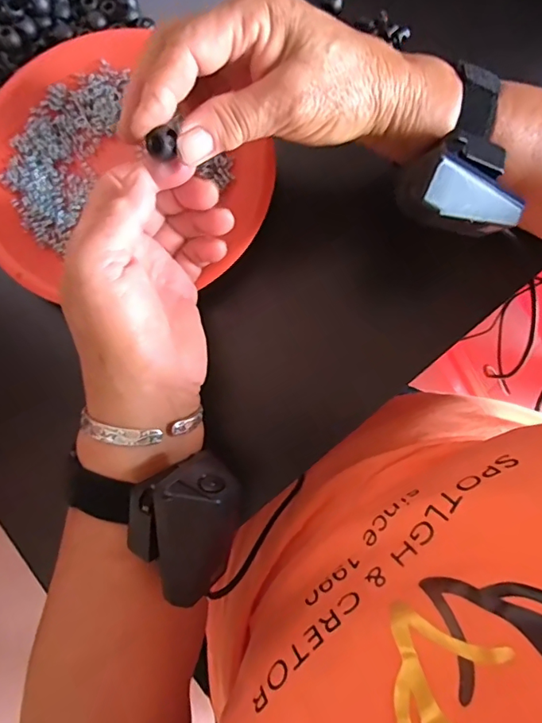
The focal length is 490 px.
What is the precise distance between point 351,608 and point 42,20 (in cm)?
42.5

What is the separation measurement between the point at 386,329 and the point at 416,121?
0.18 metres

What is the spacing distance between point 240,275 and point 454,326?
0.18m

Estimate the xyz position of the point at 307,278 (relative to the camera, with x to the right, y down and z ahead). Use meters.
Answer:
(0.031, -0.070, 0.415)

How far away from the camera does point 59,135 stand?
340mm

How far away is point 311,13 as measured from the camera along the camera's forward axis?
8.76 inches

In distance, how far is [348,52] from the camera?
0.749 ft

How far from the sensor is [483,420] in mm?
361

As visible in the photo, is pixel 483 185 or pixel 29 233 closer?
pixel 483 185

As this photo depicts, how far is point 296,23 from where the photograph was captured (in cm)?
21.9

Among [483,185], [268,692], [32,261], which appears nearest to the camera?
[268,692]

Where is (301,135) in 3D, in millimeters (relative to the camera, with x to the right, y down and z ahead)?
(15, -113, 245)

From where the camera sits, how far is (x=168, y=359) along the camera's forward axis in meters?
0.23

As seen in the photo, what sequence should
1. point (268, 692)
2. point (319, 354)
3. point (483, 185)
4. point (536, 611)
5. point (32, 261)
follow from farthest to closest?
point (319, 354) > point (32, 261) > point (483, 185) > point (268, 692) > point (536, 611)

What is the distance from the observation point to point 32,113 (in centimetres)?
33.6

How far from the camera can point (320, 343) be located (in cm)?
42.0

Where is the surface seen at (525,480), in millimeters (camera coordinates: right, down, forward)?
(118, 55, 230)

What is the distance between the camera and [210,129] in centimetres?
23.1

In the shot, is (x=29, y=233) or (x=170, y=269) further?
(x=29, y=233)

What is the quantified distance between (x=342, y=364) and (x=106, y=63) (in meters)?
0.28

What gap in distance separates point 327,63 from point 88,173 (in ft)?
0.63

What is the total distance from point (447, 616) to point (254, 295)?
0.930 ft

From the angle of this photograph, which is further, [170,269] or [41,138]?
[41,138]
